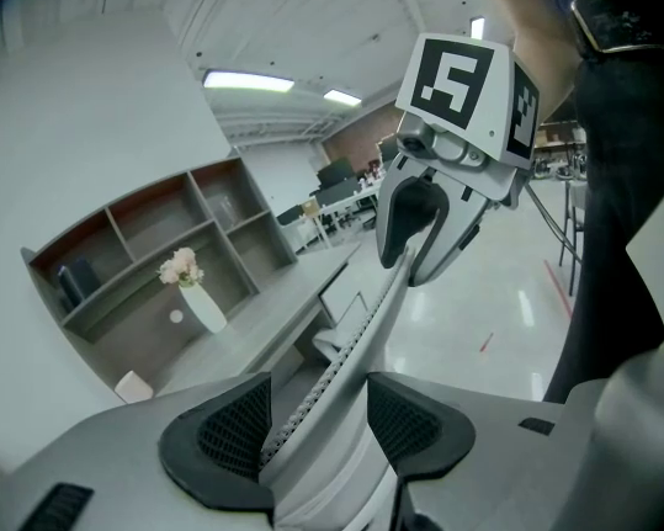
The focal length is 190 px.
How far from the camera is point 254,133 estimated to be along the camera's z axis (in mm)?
3235

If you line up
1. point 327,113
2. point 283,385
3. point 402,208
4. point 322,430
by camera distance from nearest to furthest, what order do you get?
point 322,430
point 402,208
point 283,385
point 327,113

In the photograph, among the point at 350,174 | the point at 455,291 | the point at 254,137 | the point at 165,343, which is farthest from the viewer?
the point at 254,137

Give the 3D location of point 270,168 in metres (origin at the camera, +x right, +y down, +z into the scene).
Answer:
(-1.332, -2.205, 3.817)

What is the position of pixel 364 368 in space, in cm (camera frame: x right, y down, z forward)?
(1.8, 5.5, 9.0)

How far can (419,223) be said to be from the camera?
0.652ft

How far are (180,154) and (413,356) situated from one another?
4.810 feet

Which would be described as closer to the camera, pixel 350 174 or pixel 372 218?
pixel 350 174

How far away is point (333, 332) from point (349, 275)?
0.699 ft

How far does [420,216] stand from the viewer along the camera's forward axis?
196 mm

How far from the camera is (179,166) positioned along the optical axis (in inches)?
23.09

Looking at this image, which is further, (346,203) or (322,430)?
(346,203)

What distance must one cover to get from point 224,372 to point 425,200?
1.529ft

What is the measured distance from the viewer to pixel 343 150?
191.20 inches

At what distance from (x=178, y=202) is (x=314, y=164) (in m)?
5.040

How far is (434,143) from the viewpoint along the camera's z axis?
0.384 feet

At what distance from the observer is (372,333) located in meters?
0.102

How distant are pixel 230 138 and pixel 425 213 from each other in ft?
13.489

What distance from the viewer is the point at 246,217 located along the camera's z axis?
801mm

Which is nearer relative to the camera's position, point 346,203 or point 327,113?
point 346,203

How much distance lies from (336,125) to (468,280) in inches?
204.72

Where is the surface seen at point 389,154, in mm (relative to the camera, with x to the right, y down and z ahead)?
(722, -1370, 2118)

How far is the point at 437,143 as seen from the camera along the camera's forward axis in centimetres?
11.5
